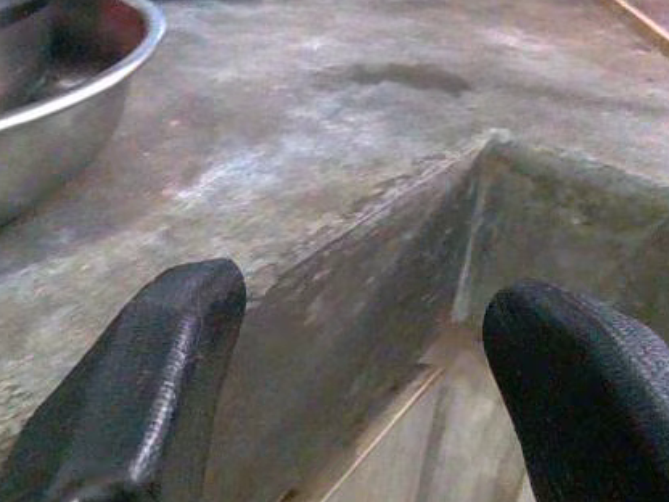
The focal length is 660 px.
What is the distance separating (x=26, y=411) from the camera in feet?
0.325

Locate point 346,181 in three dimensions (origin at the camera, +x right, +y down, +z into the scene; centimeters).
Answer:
(0.3, -1.9, 17.4)

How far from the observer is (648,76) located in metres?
0.277

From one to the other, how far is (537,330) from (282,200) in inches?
3.41

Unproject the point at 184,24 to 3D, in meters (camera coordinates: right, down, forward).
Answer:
(-0.070, -0.105, 0.298)

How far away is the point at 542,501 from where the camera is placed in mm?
83

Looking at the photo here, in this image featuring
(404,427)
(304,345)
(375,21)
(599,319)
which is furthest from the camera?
(375,21)

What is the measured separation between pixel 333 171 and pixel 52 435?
0.123 metres

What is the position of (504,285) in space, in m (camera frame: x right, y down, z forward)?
(0.058, 0.012, 0.225)

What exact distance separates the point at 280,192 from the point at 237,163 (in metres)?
0.020

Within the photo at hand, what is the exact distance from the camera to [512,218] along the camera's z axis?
21.1 cm

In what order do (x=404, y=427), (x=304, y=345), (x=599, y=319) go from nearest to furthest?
(x=599, y=319) < (x=304, y=345) < (x=404, y=427)

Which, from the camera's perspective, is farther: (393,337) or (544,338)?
(393,337)

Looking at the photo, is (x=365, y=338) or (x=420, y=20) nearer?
(x=365, y=338)

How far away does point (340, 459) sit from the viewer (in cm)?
22.1

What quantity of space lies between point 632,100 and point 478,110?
0.067m

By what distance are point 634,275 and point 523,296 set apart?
117mm

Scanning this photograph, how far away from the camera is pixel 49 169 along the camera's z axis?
12.9 cm

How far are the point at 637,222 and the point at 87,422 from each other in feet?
0.554

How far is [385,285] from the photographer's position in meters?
0.184

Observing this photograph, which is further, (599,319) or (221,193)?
(221,193)

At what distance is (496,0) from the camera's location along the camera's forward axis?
0.395m

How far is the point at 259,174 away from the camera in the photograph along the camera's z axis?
6.82 inches
